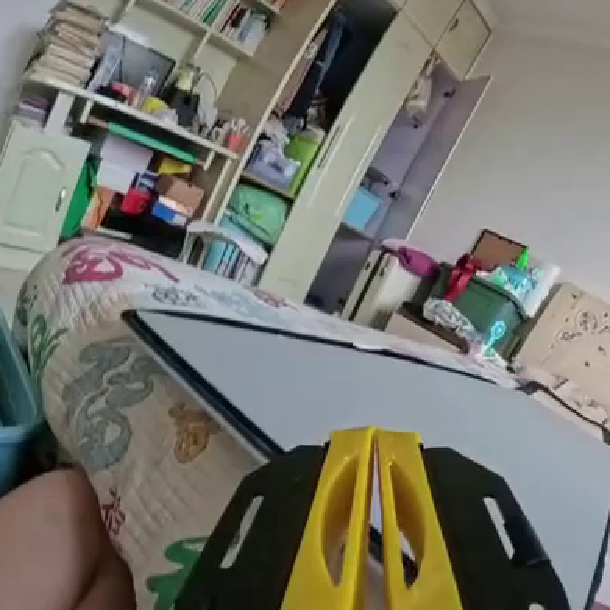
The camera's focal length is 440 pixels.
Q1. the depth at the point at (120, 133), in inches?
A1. 121.6

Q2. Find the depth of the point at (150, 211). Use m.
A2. 3.444

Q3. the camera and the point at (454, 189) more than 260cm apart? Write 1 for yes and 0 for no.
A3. 1

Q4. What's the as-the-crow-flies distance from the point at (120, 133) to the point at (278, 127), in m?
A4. 1.295

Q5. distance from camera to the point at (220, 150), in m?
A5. 3.412

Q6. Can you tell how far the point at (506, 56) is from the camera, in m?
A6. 4.191

